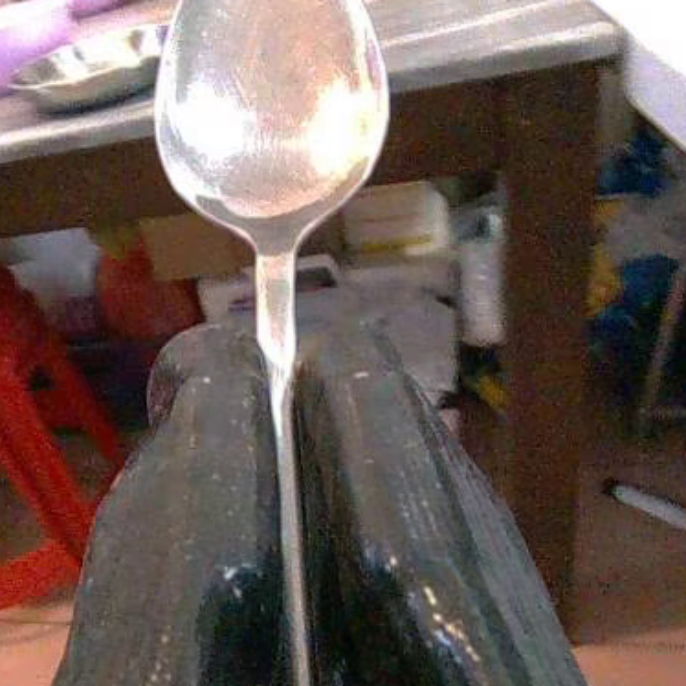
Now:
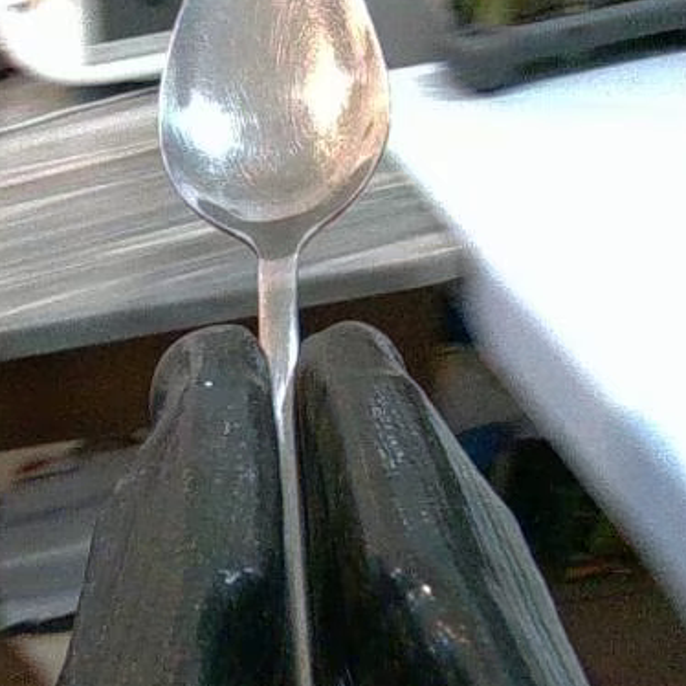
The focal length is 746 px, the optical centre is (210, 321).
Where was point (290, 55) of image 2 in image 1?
moved
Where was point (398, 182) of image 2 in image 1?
[580, 1]
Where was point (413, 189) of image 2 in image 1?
[591, 4]
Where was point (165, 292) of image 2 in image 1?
[402, 65]
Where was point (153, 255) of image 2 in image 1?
[391, 50]
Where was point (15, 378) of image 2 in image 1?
hidden
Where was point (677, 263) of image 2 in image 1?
out of view
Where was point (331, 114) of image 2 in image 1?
moved
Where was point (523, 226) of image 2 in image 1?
[671, 14]
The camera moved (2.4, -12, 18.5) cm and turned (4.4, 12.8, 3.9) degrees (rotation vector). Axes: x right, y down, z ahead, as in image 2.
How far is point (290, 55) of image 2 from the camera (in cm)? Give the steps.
Match in image 1: it moved, so can't triangulate
Depth: about 11.9 cm
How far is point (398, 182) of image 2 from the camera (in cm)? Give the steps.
Match in image 1: (580, 1)
Lens distortion: small
Without the rotation = (580, 1) rotated by (-4.4, -12.8, -3.9) degrees = (365, 71)
Disparity in y = 71 - 182 = -111 px
Pixels from centre = 71 - 321 = -250 px
Depth = (focal length * move down - pixels from centre * move ahead) / disparity = (746 * (-12) - (-250) * 18.5) / (-111) = (-8952 - (-4625)) / (-111) = -4327 / (-111) = 39.0 cm
